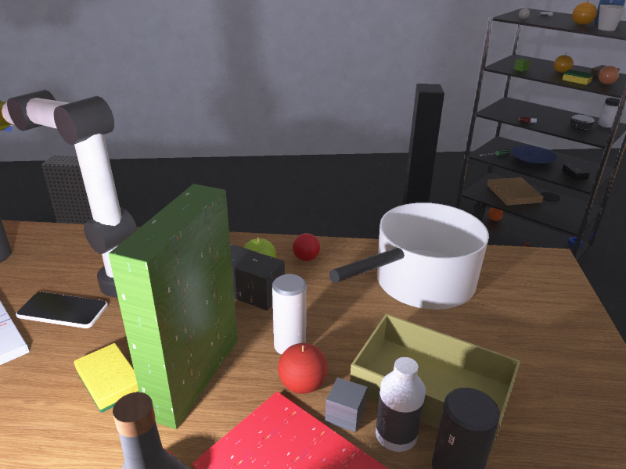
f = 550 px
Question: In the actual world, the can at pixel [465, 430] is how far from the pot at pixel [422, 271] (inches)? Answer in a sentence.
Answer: That's roughly 14.3 in.

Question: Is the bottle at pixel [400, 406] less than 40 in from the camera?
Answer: yes

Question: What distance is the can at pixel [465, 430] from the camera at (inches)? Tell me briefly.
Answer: Close to 25.2 in.

